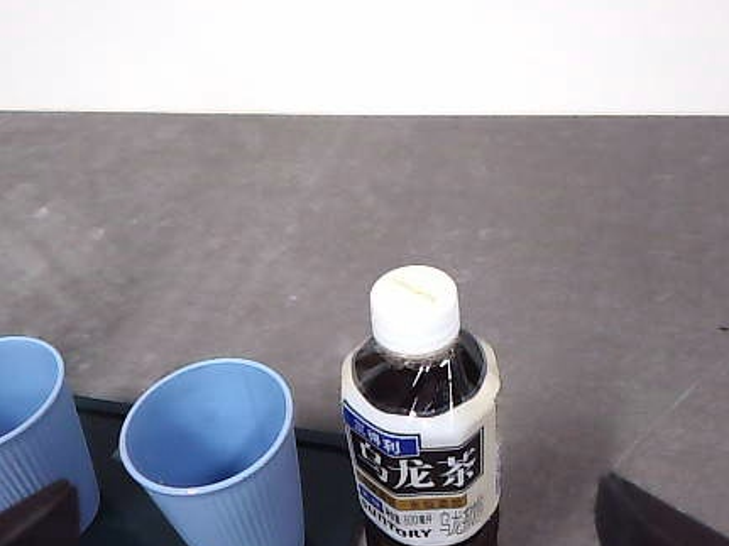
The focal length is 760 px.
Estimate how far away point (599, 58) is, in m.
0.704
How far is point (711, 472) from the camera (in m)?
0.434
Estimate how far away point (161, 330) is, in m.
0.579
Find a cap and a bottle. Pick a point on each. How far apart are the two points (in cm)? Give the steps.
Cap: pixel (415, 296), depth: about 26.3 cm
Bottle: pixel (422, 379), depth: about 26.9 cm
Offset in the image plane: about 2.9 cm
Depth offset = 26.9 - 26.3 = 0.6 cm
Straight-line distance = sqrt(offset in the image plane^2 + depth offset^2) = sqrt(2.9^2 + 0.6^2) = 3.0 cm
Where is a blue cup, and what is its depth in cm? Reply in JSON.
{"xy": [208, 447], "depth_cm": 41.2}
